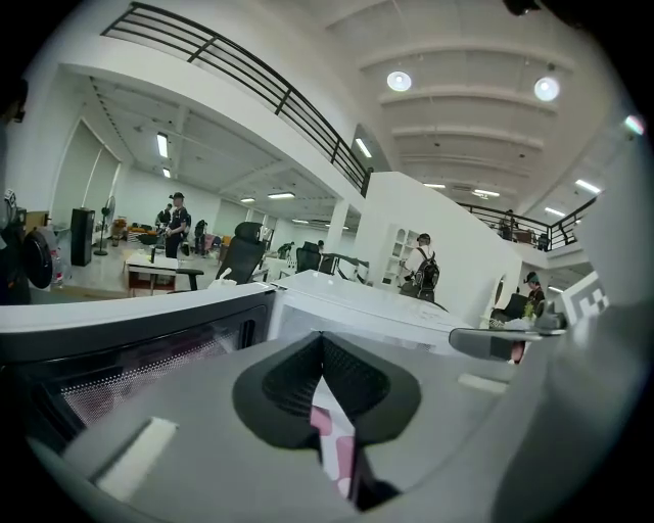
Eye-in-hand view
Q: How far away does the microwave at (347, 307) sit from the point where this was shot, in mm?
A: approx. 225 mm
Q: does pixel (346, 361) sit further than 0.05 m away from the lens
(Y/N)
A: Y
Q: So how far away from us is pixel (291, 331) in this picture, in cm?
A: approx. 24.9 cm
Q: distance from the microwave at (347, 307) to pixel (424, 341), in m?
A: approx. 0.142 m
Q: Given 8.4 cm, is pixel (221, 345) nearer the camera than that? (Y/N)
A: N
